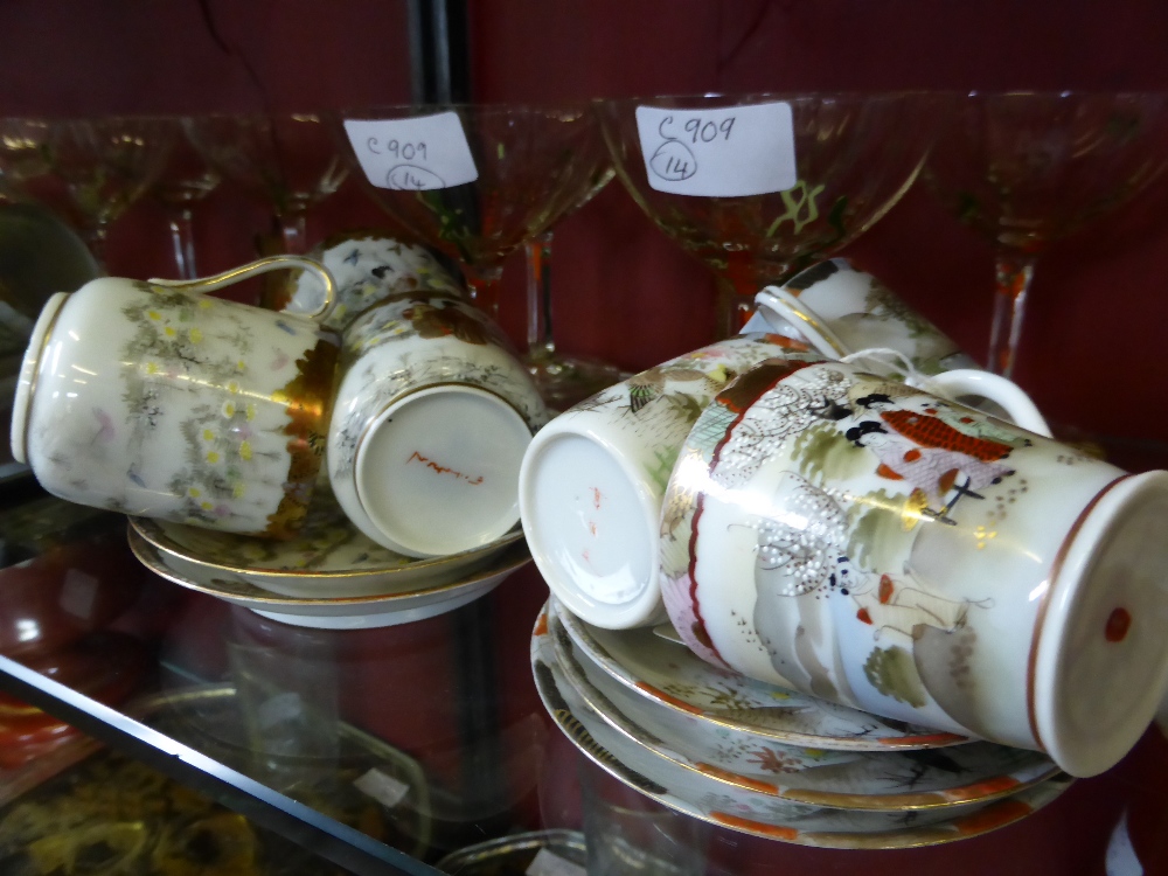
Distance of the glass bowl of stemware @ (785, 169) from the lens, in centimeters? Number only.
37.0
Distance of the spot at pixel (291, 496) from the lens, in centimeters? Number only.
37.9
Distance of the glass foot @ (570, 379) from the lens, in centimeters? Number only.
49.7
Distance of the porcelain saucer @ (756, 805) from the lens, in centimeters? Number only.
28.0
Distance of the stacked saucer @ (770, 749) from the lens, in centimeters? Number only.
28.8
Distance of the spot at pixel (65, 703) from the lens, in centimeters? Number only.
36.2
